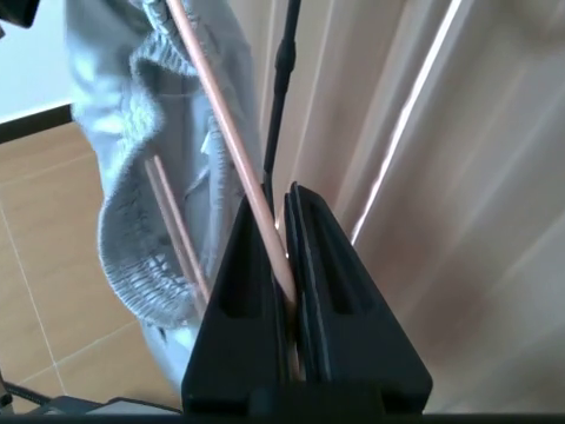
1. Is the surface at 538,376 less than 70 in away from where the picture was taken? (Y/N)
Y
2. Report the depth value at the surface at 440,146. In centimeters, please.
About 67.0 cm.
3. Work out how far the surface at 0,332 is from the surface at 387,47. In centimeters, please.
About 132.2 cm apart.
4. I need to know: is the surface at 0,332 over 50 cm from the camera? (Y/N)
Y
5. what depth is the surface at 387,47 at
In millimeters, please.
Approximately 639 mm.
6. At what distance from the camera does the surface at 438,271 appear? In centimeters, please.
The surface at 438,271 sits about 84.4 cm away.
